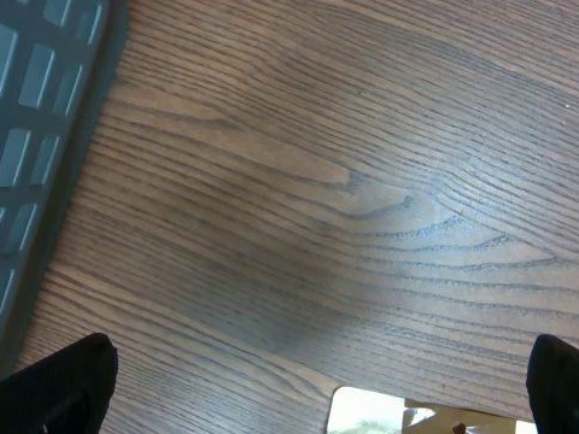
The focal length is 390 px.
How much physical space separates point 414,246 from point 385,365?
0.251 feet

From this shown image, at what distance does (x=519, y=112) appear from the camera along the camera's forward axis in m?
0.220

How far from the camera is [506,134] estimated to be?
0.221m

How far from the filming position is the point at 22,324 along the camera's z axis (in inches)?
9.87

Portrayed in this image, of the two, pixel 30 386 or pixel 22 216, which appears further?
pixel 22 216

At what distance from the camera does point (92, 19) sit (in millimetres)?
198

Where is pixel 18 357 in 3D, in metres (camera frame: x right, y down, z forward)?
(-0.175, 0.091, 0.265)

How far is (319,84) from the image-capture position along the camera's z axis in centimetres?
23.3

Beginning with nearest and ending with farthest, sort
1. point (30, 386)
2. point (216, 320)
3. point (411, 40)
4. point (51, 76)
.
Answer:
point (30, 386), point (51, 76), point (411, 40), point (216, 320)

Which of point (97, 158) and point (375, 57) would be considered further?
point (97, 158)

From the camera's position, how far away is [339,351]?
241 millimetres

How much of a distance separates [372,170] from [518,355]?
0.144 meters

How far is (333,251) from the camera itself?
0.238m

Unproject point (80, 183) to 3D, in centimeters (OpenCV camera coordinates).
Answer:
(-13.1, -2.1, 25.5)

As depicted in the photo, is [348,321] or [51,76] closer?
[51,76]

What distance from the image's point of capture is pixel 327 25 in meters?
0.231

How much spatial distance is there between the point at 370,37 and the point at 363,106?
4.0cm

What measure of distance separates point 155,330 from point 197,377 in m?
0.040

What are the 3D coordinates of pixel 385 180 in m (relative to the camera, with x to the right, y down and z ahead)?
(0.058, -0.022, 0.231)

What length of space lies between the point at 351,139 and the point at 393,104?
0.032m

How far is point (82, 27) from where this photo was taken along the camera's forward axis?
0.631 ft

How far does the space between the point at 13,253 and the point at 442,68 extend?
0.252 m

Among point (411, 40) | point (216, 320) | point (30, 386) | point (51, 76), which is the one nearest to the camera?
point (30, 386)
